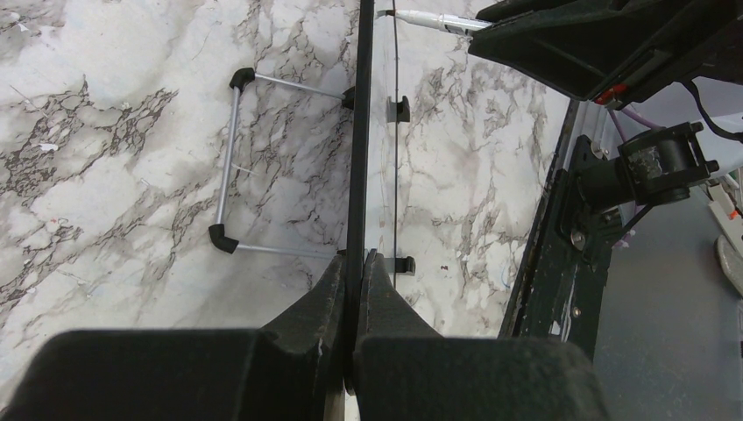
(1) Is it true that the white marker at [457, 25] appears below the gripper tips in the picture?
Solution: no
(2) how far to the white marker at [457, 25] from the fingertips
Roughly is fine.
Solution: roughly 17 cm
